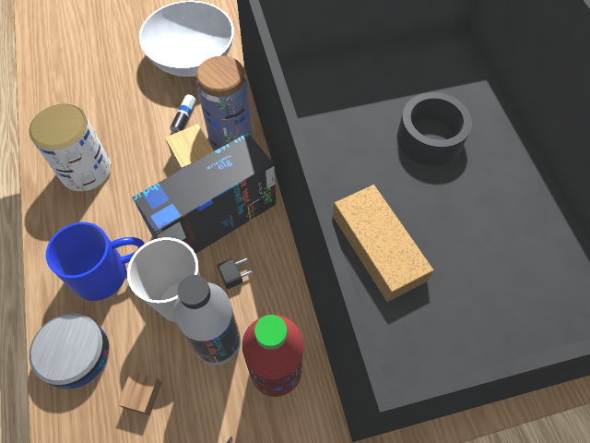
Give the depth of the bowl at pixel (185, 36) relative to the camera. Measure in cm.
90.2
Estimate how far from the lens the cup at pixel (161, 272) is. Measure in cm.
66.0
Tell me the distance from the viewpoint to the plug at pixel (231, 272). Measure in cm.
68.4
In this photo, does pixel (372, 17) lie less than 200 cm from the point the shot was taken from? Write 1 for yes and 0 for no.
1
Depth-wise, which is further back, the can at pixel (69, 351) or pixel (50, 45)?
pixel (50, 45)
